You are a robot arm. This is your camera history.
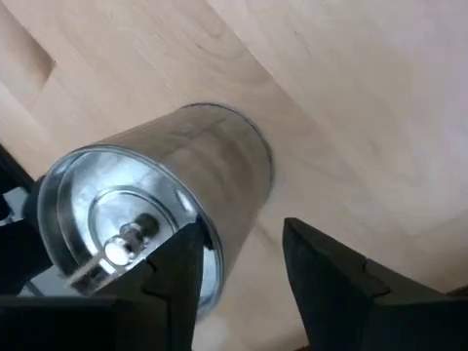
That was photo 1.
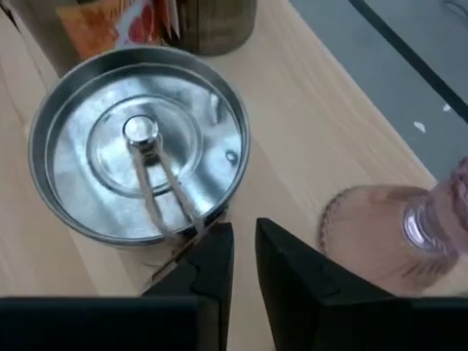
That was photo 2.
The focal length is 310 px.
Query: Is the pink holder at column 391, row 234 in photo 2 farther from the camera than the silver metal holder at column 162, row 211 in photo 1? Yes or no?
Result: yes
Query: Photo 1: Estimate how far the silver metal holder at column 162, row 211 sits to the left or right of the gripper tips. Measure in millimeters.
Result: left: 28 mm
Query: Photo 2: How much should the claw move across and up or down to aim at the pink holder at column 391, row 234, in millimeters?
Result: right: 76 mm; down: 23 mm
